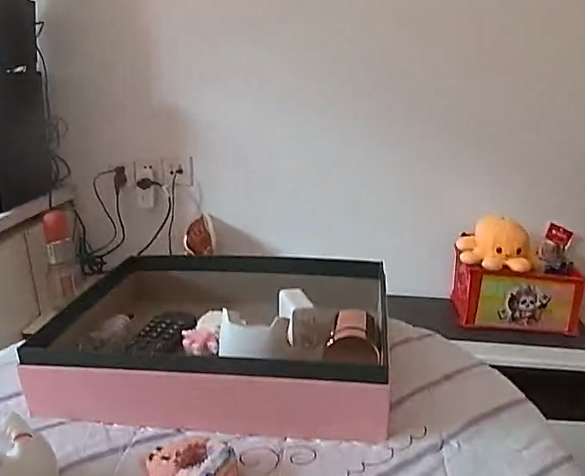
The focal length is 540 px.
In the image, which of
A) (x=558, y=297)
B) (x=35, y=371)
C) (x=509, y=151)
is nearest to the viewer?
(x=35, y=371)

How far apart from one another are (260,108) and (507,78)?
2.165 feet

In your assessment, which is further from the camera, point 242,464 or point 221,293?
point 221,293

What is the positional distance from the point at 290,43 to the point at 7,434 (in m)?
1.288

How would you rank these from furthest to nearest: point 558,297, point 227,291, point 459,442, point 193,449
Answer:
point 558,297, point 227,291, point 459,442, point 193,449

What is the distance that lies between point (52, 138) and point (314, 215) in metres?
0.819

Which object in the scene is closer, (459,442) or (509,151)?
(459,442)

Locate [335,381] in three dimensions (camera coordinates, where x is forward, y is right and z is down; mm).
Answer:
(338, 28, 92)

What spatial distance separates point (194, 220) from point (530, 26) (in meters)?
1.083

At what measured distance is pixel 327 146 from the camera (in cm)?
144.0

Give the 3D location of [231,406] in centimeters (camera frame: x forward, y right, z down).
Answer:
(35.1, -4.2, 11.4)

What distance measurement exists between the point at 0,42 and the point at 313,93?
32.81 inches

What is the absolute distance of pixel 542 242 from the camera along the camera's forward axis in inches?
55.88

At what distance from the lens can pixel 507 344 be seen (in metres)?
1.198

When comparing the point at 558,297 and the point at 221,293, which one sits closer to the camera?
the point at 221,293

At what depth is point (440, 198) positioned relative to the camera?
1436 millimetres

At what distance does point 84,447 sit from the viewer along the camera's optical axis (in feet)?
1.102

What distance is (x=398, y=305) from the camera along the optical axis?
142.9 cm

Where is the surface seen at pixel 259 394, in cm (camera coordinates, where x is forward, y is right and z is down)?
(34.7, -2.2, 10.4)

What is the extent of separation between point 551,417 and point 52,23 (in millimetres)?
1730

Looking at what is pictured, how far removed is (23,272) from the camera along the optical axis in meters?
1.254

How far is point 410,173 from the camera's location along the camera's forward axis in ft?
4.697

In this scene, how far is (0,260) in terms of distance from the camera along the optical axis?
1.156 m
